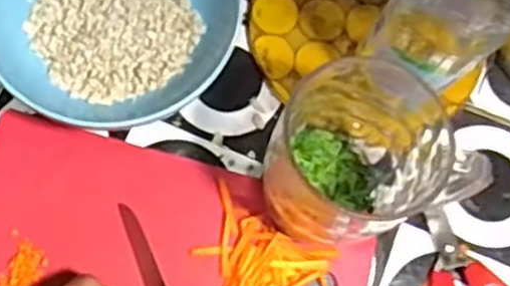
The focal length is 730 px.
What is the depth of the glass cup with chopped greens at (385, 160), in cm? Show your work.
Opposite edges: (262, 163), (489, 163)
Physical size ≈ 14.0 cm
Apparent size = 489 − 262 = 227 px
Depth = focal length × physical size ÷ apparent size = 730 × 14.0 ÷ 227 = 45.0 cm
